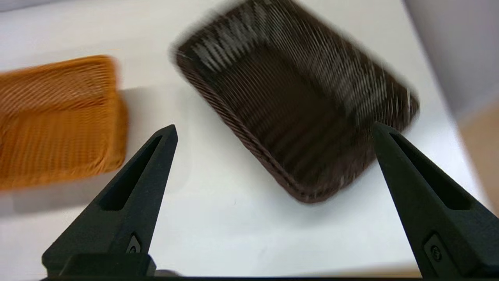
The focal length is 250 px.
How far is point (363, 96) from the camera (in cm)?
35.2
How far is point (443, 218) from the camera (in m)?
0.07
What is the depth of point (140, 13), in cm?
51.8
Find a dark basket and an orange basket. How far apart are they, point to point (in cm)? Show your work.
Dark basket: pixel (296, 101), depth ≈ 40.6 cm
Orange basket: pixel (58, 117), depth ≈ 45.5 cm
Gap in the image plane ≈ 42.4 cm
Depth gap = 45.5 - 40.6 = 4.9 cm
Total distance = √(gap in the image plane² + depth gap²) = √(42.4² + 4.9²) = 42.7 cm
